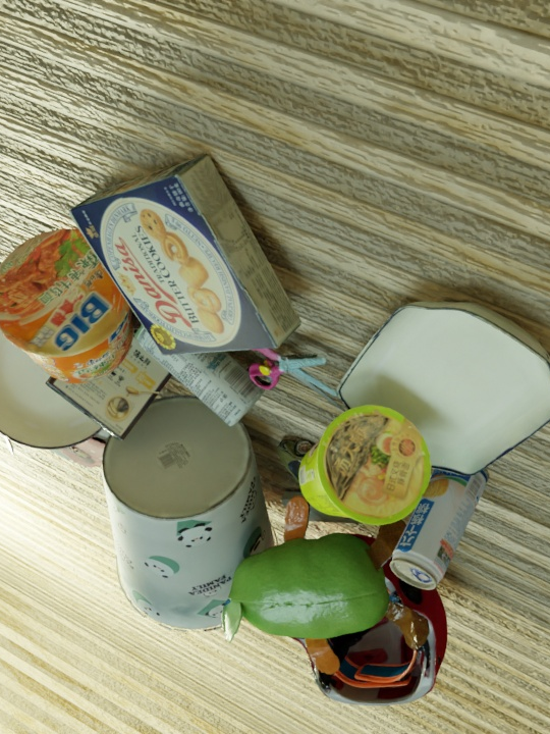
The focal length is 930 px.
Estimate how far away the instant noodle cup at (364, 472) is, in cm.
92.5
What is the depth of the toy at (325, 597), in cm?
110.8
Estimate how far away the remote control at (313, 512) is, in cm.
121.7
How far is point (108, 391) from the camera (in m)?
1.084
